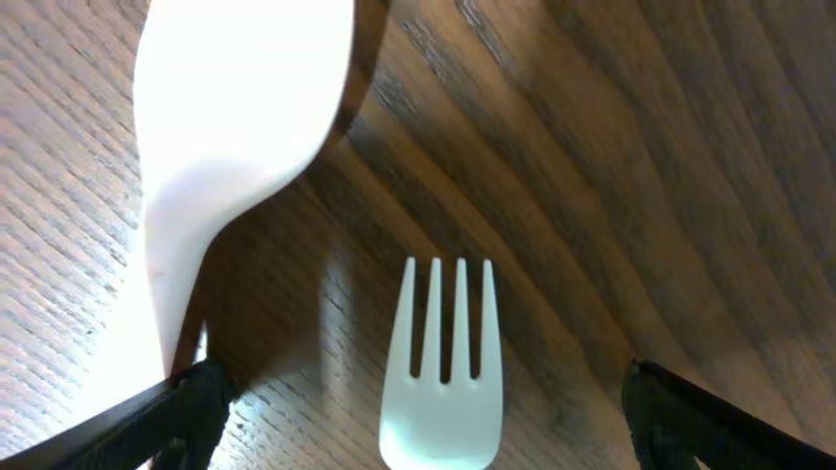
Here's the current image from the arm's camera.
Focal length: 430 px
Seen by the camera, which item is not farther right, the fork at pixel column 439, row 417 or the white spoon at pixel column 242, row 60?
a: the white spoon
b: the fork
a
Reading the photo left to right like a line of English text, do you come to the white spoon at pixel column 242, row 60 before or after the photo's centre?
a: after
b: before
b
